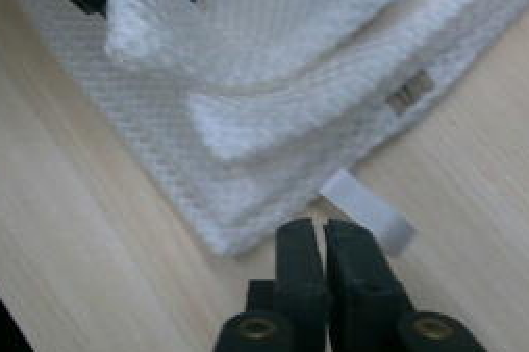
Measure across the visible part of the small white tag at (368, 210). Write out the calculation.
True size ≈ 3.0 cm
Opposite edges: (332, 179), (406, 243)
Size in pixels = sqrt((406 - 332)^2 + (243 - 179)^2) = 98 px
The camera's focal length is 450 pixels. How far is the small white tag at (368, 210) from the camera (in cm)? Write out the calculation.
Depth = focal length * true size / size in pixels = 450 * 3.0 / 98 = 13.8 cm
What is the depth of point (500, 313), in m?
0.133
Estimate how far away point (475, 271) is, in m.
0.135
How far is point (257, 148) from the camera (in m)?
0.135
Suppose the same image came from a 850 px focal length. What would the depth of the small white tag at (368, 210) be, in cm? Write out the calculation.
Depth = focal length * true size / size in pixels = 850 * 3.0 / 98 = 26.0 cm
